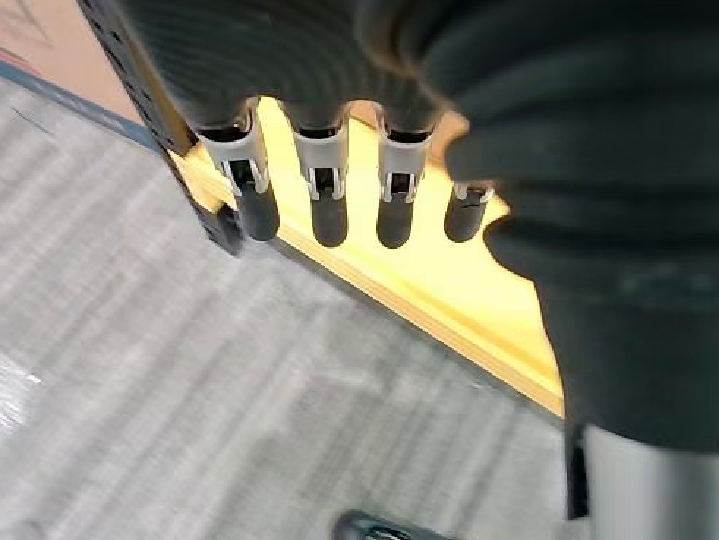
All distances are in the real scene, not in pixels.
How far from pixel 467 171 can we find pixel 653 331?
0.03m

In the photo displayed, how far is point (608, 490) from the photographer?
0.06 metres

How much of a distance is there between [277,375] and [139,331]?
19.6cm

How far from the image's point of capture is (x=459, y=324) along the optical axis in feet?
1.28

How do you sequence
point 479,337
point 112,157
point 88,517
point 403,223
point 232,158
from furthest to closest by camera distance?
point 112,157, point 88,517, point 479,337, point 403,223, point 232,158

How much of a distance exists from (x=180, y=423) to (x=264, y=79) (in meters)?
0.53

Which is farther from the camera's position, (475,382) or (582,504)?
(475,382)

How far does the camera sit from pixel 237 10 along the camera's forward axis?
71mm

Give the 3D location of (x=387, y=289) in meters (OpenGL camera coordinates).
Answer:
(0.027, -0.019, -0.432)

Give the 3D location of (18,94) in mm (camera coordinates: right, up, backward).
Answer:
(-580, 296, -803)

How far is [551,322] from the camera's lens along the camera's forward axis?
0.203ft

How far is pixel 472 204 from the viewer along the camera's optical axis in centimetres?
14.6

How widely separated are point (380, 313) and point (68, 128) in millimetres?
608

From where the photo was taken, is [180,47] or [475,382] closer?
[180,47]

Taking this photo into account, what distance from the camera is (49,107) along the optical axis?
788 millimetres

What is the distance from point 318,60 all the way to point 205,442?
0.53 meters

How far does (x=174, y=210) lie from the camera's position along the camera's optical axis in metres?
0.68

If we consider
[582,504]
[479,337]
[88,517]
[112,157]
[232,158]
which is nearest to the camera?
[582,504]

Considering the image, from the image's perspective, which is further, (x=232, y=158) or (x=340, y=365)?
(x=340, y=365)

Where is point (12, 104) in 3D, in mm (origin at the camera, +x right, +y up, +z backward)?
(-584, 276, -793)

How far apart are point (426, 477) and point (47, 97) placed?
0.85m

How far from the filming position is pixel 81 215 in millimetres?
682

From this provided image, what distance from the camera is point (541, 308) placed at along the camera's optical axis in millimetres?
64
